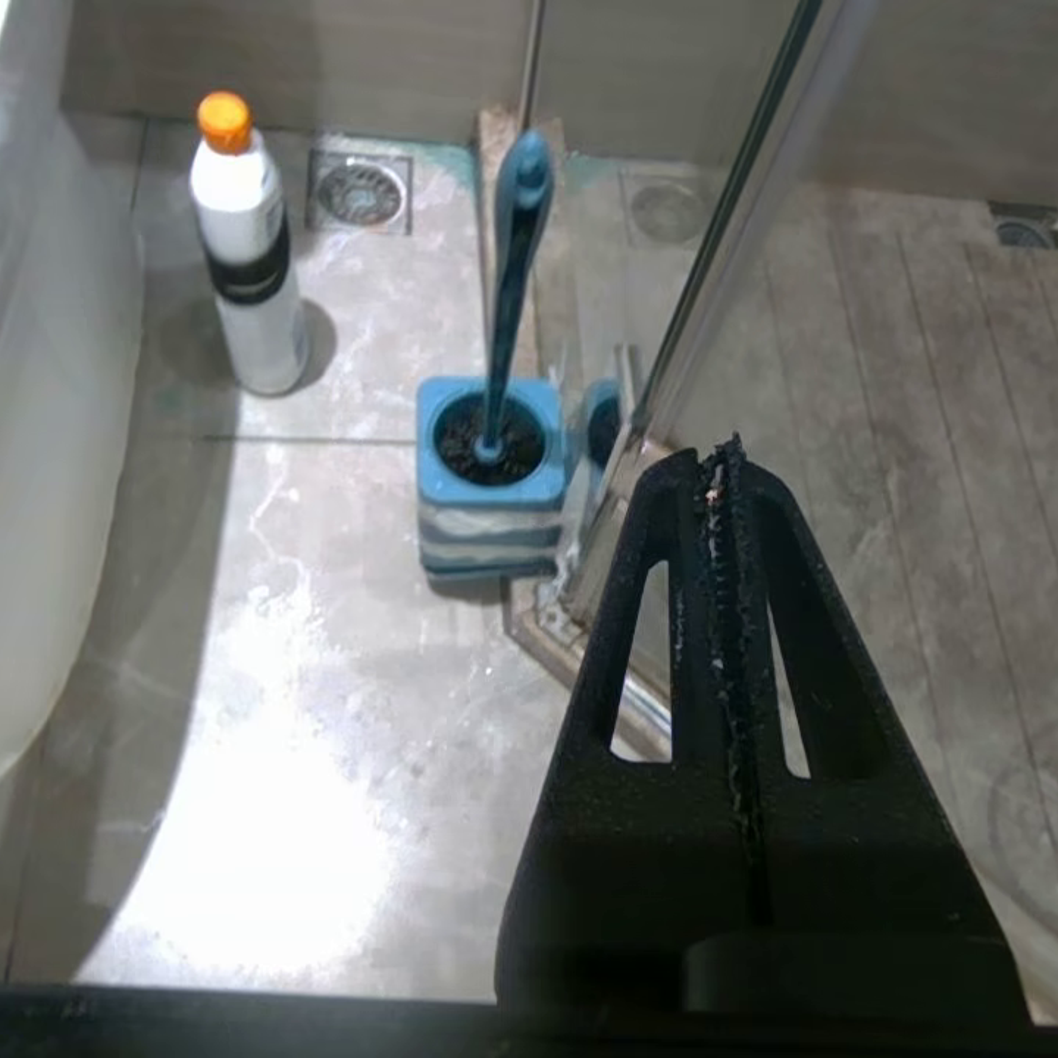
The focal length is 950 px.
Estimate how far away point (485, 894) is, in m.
0.692
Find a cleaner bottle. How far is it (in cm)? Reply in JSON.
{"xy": [235, 185], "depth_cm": 63.9}
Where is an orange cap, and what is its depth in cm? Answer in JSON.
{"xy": [222, 108], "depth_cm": 61.1}
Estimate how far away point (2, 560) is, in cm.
60.7
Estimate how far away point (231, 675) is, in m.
0.721
